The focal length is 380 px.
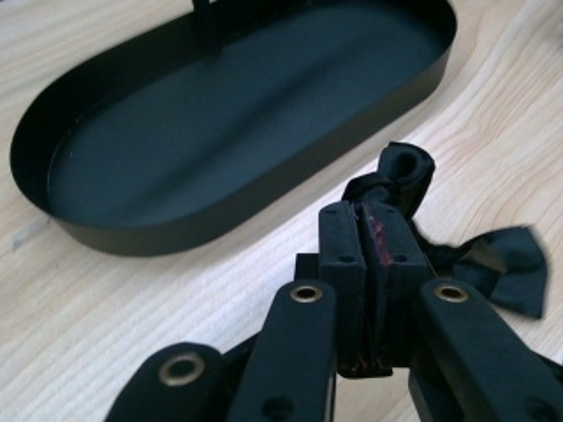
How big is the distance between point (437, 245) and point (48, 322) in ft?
0.637

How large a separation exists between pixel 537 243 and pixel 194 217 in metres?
0.166

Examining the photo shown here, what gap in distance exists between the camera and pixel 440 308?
0.065 meters

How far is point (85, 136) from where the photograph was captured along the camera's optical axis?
0.261 m

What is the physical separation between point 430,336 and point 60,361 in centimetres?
17.9

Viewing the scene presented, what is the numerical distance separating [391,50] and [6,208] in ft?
0.898

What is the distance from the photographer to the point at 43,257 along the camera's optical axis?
0.708 ft

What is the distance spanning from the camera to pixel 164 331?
185mm

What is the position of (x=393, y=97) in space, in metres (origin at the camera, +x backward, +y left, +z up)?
(-0.220, -0.066, 0.067)

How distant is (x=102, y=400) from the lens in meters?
0.171

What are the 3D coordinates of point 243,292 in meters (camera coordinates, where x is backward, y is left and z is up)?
(-0.190, 0.018, -0.040)

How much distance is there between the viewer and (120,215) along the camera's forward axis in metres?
0.223

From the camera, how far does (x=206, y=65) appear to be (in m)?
0.290

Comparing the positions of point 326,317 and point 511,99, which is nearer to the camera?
point 326,317

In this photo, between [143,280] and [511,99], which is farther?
[511,99]

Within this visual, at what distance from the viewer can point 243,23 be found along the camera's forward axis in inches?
11.99

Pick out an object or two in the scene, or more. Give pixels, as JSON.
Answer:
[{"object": "bow tie", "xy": [511, 264]}]

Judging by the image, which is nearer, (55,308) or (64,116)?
(55,308)
